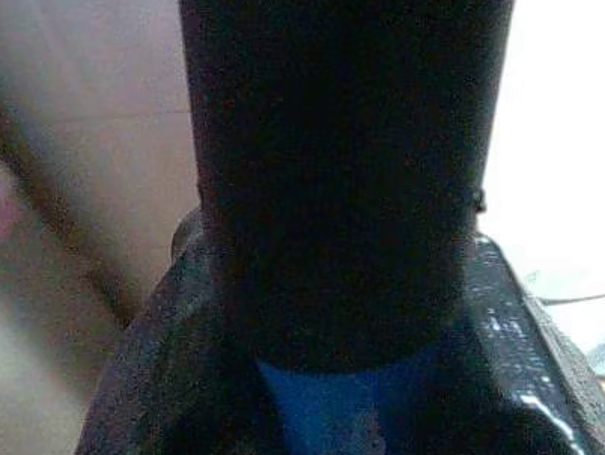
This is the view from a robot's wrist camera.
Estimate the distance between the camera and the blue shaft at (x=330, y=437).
about 0.065m

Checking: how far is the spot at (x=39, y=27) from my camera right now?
about 0.628m

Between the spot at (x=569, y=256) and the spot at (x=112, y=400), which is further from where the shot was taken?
the spot at (x=569, y=256)

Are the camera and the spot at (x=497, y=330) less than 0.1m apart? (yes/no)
yes

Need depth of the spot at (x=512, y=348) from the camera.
about 0.062m

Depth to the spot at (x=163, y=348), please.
about 0.062m

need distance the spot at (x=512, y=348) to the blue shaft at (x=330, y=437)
about 0.021m

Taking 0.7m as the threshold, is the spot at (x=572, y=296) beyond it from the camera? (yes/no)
yes

